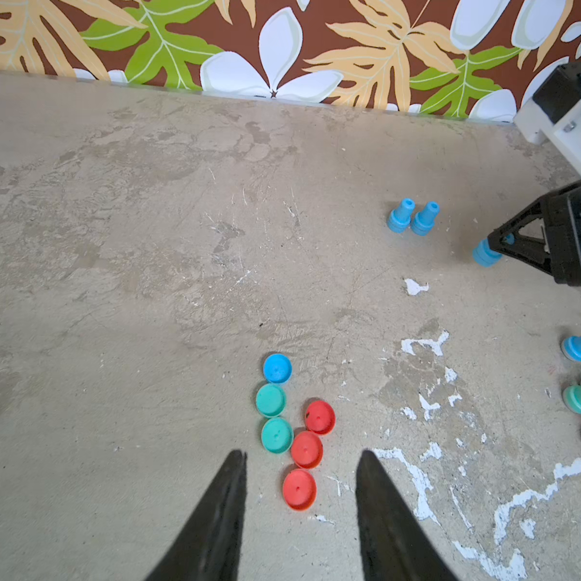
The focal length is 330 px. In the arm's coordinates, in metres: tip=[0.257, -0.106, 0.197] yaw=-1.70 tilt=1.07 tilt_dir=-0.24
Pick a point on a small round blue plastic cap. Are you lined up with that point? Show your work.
Small round blue plastic cap: pixel (277, 366)
Going straight down, the gripper lands at: (254, 501)
Offset right in the picture ≈ 0.012 m
Offset up in the picture ≈ 0.097 m
Picture right, in the arm's axes = (cos(yaw), sin(yaw)) = (cos(-1.70), sin(-1.70)) = (-0.129, -0.992)
Picture up, in the arm's axes = (-sin(yaw), cos(yaw)) = (0.992, -0.129)
Move = offset right * picture right + offset up * picture up = 0.012 * (-0.129, -0.992) + 0.097 * (0.992, -0.129) = (0.095, -0.024) m
Target = tip + move = (0.257, -0.106) + (0.095, -0.024) = (0.352, -0.130) m
Distance to move = sqrt(0.095^2 + (-0.024)^2) = 0.098 m
Lined up (within 0.02 m)? 0.098 >= 0.02, so no
